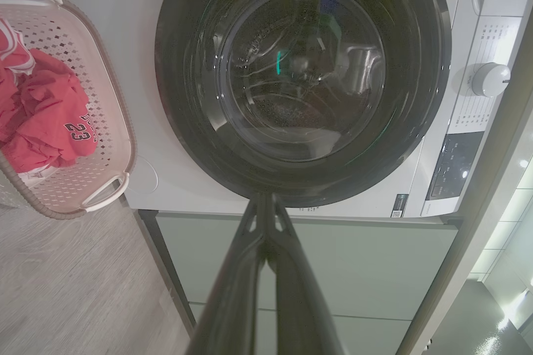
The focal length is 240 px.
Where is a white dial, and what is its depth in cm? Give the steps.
Position in the image: (491, 79)
Edge pixels: (474, 76), (508, 84)
Span in the image = sqrt((508 - 474)**2 + (84 - 76)**2) = 35 px
Actual span ~ 6.1 cm
Depth = focal length * actual span / span in the image = 240 * 6.1 / 35 = 41.8 cm
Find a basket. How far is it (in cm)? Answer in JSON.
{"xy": [58, 31], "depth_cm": 37.2}
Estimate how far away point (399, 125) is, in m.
0.43
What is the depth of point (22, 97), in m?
0.34
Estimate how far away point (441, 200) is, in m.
0.56
